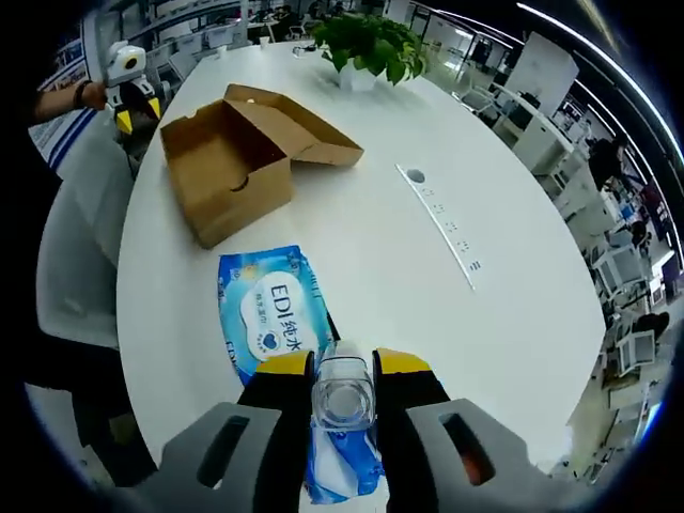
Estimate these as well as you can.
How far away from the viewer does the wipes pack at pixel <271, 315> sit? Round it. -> The camera's distance to the wipes pack at pixel <271, 315> comes out to 0.22 m.
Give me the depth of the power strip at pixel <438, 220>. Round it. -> The power strip at pixel <438, 220> sits 0.37 m from the camera.
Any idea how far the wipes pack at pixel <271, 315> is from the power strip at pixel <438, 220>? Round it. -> In the real scene, the wipes pack at pixel <271, 315> and the power strip at pixel <438, 220> are separated by 0.31 m, point to point.
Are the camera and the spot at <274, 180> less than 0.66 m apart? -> Yes.
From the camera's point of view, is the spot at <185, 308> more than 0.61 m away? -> No.
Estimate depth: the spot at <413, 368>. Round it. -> The range from the camera to the spot at <413, 368> is 0.08 m.
